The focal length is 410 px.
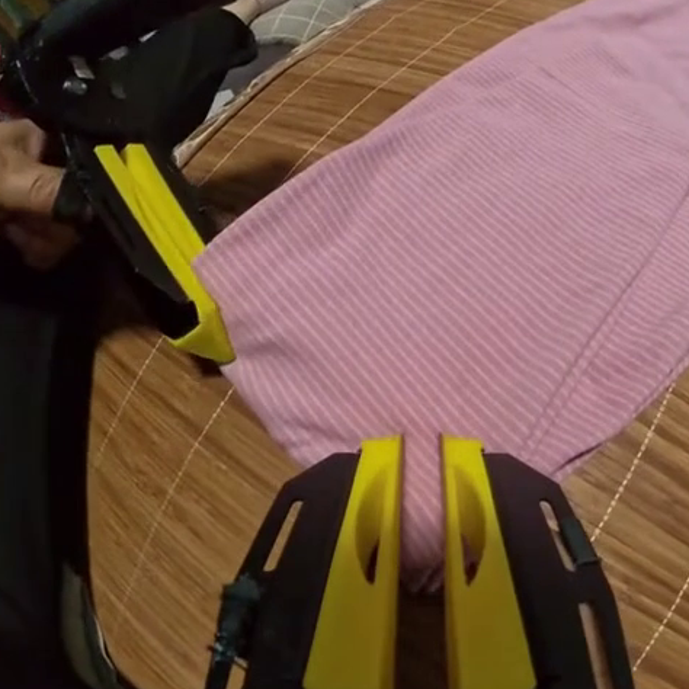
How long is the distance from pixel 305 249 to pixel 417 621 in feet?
0.710

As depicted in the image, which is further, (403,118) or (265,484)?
(403,118)

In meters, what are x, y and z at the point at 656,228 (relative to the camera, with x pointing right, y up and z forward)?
(0.170, 0.079, 0.189)

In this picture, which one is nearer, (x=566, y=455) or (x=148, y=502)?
(x=566, y=455)

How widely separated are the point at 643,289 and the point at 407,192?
14.8cm

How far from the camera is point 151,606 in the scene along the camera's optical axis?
221 mm

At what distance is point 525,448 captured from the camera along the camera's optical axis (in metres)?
0.168

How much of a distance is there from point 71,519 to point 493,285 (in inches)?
13.36

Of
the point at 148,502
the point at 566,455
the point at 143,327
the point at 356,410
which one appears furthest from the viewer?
the point at 143,327

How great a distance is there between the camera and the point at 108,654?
0.735 feet

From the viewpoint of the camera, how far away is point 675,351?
0.163 meters

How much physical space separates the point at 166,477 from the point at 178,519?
2.9 centimetres

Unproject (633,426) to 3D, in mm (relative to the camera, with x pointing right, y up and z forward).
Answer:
(150, -35, 174)

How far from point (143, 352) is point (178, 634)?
0.195 metres

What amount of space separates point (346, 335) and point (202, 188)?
21.2cm

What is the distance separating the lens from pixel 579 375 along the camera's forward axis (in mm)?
175

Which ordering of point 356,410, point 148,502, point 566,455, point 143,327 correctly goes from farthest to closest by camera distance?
point 143,327
point 148,502
point 356,410
point 566,455

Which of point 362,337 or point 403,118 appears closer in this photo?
point 362,337

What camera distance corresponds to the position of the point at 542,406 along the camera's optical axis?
0.174 metres

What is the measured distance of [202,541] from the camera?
22.2 centimetres

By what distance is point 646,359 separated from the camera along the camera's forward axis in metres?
0.165

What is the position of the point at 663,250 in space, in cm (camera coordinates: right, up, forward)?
(17.8, 6.8, 19.2)

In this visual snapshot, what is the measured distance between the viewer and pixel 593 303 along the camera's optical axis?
0.185 meters
